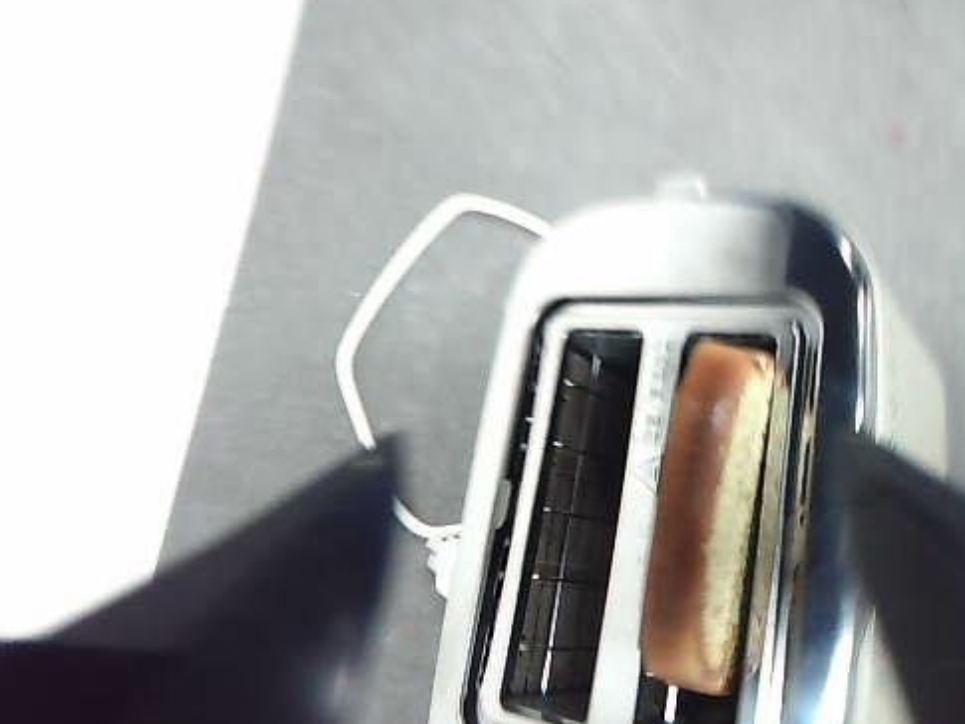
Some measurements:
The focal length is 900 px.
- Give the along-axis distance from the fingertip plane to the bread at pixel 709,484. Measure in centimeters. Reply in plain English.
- The along-axis distance from the fingertips to the bread at pixel 709,484 works out to 11.9 cm.
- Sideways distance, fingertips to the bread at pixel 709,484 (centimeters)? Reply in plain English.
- Measured left/right from the fingertips, the bread at pixel 709,484 sits 2.7 cm right.
